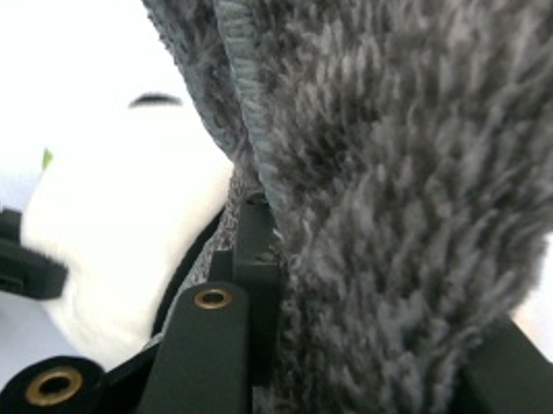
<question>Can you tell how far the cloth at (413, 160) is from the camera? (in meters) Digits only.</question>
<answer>0.059</answer>
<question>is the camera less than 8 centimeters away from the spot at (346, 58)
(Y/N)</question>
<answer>Y</answer>
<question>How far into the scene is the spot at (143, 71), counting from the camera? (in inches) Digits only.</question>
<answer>13.8</answer>
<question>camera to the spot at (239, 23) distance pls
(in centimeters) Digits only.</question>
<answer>7.5</answer>
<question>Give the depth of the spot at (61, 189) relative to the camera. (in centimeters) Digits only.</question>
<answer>20.2</answer>
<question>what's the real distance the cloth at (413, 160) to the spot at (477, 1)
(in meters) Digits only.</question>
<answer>0.020</answer>
